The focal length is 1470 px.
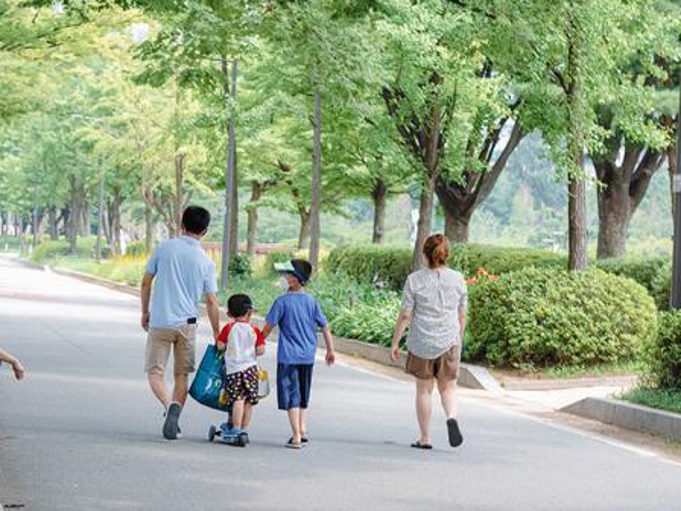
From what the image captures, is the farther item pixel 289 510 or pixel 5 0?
pixel 5 0

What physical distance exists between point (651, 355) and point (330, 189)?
105 feet

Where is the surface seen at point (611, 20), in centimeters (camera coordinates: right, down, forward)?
(401, -348, 2211)

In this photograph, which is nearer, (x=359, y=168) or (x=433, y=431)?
(x=433, y=431)

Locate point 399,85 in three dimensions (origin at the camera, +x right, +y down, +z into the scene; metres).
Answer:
(1.23, -3.57, 31.21)

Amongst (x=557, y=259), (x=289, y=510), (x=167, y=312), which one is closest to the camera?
(x=289, y=510)

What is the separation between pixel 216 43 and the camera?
60.9 ft

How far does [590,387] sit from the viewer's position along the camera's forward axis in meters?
18.0

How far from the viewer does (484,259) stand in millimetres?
31362

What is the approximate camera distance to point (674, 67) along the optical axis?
122 feet

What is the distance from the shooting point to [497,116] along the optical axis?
33.4m

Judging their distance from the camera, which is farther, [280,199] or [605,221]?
[280,199]

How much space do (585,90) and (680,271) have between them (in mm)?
6614

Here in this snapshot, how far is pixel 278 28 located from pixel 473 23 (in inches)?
145

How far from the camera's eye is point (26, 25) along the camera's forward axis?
31305mm

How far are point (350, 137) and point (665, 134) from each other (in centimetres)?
815

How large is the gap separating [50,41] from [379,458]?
75.6ft

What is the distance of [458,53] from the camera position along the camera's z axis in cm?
2843

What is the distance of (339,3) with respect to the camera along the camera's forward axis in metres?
15.1

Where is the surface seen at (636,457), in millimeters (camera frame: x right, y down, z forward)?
(2406, 1642, 12176)

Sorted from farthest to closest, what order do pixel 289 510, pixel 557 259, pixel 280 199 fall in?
pixel 280 199
pixel 557 259
pixel 289 510

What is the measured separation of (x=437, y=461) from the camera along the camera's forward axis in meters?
11.3

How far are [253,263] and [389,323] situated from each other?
87.3 ft
